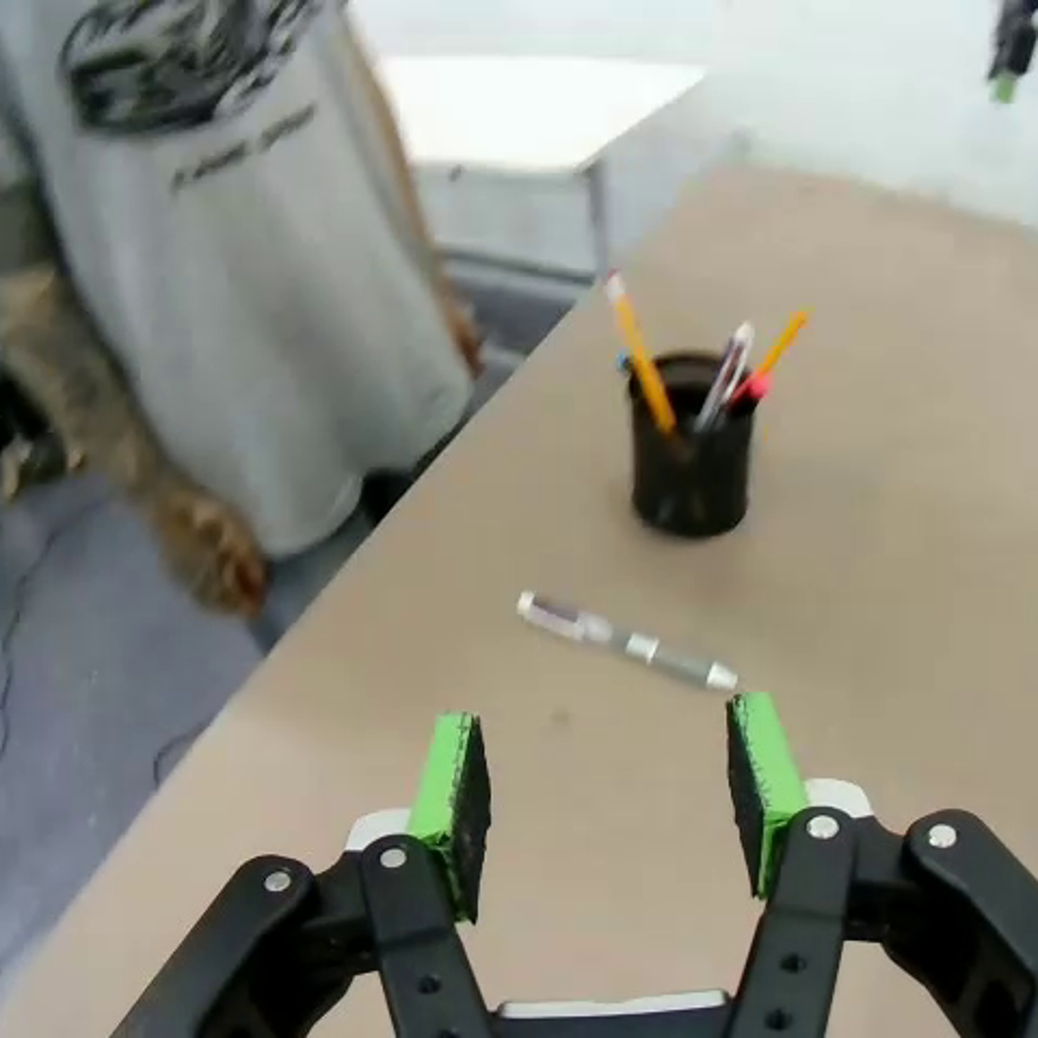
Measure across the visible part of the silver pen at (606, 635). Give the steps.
Real size: about 14.1 cm
Edges: (518, 604), (738, 683)
Size in pixels = sqrt((738 - 518)^2 + (683 - 604)^2) = 234 px
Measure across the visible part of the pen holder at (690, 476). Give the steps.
Real size: about 12.4 cm
Edges: (693, 353), (693, 537)
Size in pixels = 537 - 353 = 184 px
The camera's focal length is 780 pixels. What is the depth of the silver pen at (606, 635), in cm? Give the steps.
Distance from the camera = focal length * real size / size in pixels = 780 * 14.1 / 234 = 47.0 cm
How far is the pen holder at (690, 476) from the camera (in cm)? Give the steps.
Distance from the camera = focal length * real size / size in pixels = 780 * 12.4 / 184 = 52.6 cm
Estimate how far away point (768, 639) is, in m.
0.460
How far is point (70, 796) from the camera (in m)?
1.312
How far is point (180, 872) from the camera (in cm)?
37.6
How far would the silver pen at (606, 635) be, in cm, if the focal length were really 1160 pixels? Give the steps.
Distance from the camera = focal length * real size / size in pixels = 1160 * 14.1 / 234 = 69.9 cm
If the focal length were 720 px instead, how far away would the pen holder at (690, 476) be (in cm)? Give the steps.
Distance from the camera = focal length * real size / size in pixels = 720 * 12.4 / 184 = 48.5 cm
